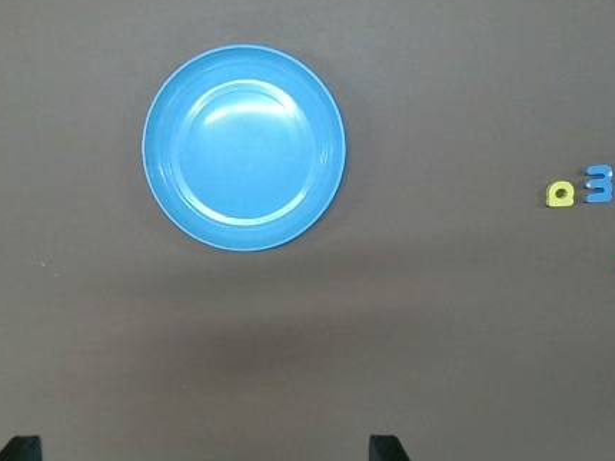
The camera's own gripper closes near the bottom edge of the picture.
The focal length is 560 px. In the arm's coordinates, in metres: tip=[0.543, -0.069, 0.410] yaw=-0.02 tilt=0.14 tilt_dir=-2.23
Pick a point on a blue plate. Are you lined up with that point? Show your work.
Blue plate: at (245, 135)
Going straight down, the gripper lands at: (265, 218)
Error right in the image ≈ -0.020 m
Error up in the image ≈ 0.083 m
Image right, in the arm's axes = (cos(yaw), sin(yaw)) = (cos(-0.02), sin(-0.02)) = (1.000, -0.020)
Image up, in the arm's axes = (-sin(yaw), cos(yaw)) = (0.020, 1.000)
Move = error right × image right + error up × image up = -0.020 × (1.000, -0.020) + 0.083 × (0.020, 1.000) = (-0.018, 0.083) m
Goal = tip + move = (0.543, -0.069) + (-0.018, 0.083) = (0.525, 0.014) m
Distance to move = √((-0.018)² + 0.083²) = 0.085 m
Lined up (within 0.02 m)? 0.085 ≥ 0.02, so no
